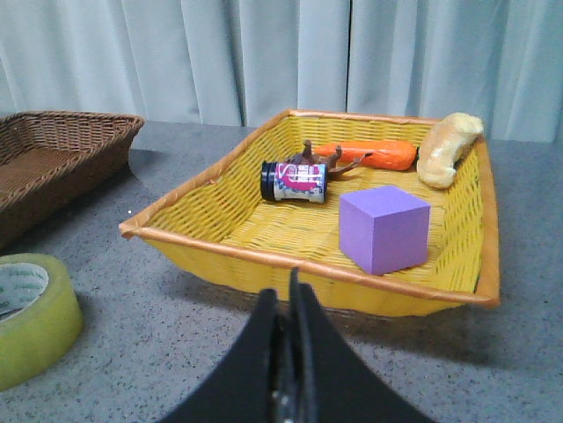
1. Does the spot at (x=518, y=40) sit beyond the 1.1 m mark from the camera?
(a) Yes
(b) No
(b)
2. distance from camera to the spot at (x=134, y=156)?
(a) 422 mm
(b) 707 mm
(b)
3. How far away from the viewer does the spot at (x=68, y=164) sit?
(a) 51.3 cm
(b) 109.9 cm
(a)
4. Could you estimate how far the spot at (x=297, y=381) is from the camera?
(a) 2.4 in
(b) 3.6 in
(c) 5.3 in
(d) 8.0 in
(b)
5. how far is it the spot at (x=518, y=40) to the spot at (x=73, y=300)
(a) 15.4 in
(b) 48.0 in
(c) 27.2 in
(c)
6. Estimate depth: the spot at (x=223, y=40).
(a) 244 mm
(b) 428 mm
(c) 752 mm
(c)
